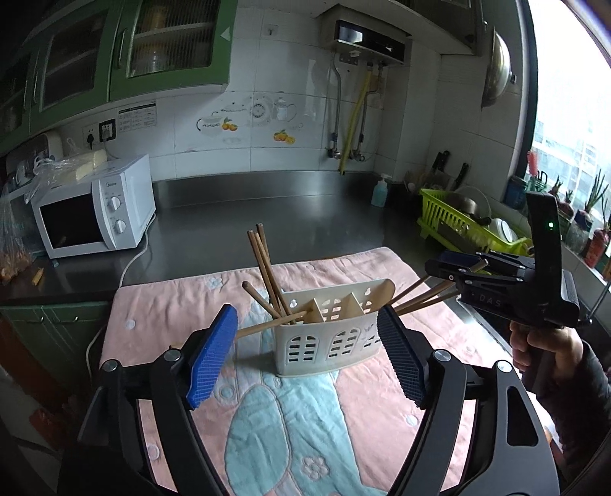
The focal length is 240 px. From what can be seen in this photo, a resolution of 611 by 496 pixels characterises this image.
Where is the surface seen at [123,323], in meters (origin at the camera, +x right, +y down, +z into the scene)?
(-0.386, 0.161, 0.361)

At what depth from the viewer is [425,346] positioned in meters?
0.083

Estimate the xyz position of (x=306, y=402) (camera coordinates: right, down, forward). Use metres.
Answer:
(-0.002, 0.241, 0.307)

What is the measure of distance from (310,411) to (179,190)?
3.072 ft

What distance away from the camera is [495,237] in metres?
0.542

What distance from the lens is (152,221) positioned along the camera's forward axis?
76.1cm

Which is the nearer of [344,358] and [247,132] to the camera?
[344,358]

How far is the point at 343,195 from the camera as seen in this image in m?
1.185

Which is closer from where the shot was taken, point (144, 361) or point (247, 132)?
point (144, 361)

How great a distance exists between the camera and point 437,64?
795 millimetres

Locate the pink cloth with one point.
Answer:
[160, 305]

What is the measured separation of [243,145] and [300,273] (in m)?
0.642

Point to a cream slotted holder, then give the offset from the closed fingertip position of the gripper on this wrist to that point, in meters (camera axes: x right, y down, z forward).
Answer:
(328, 339), offset (0.029, 0.092, 0.172)

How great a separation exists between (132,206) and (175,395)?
71.9 cm

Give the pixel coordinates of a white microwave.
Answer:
[96,213]

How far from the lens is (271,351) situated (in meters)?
0.386

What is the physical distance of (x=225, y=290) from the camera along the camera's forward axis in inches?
19.67

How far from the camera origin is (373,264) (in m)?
0.640

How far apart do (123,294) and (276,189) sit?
0.785 m

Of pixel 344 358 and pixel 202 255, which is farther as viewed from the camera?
pixel 202 255
